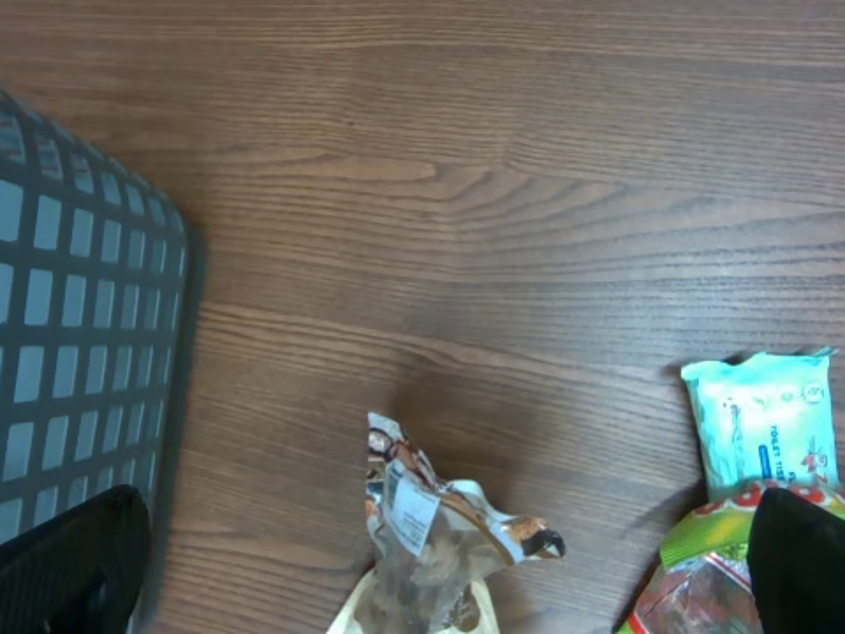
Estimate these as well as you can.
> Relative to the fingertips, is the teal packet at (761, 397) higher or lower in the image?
Higher
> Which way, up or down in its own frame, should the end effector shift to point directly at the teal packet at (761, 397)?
down
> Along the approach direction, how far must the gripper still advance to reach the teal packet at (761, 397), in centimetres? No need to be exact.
20
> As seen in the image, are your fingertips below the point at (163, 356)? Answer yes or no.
Yes
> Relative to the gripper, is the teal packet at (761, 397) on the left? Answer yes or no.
No
